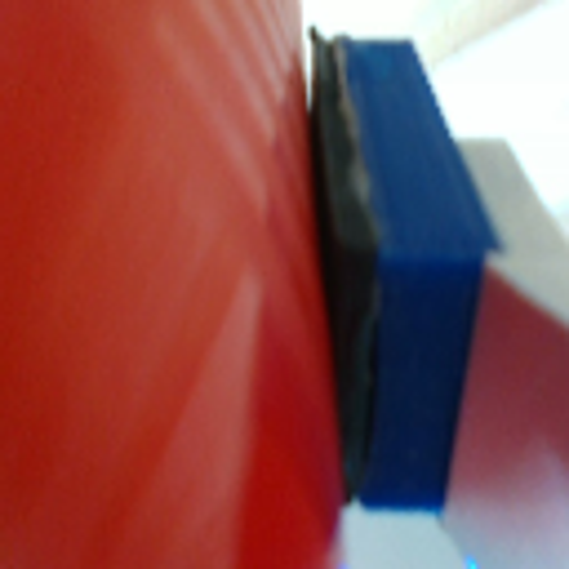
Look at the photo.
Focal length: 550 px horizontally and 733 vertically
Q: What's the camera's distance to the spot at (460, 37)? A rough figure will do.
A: The depth is 23 centimetres.
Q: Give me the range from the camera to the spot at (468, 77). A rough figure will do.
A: That's 24 centimetres.
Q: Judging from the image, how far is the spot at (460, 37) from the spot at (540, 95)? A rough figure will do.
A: About 5 centimetres, straight-line.
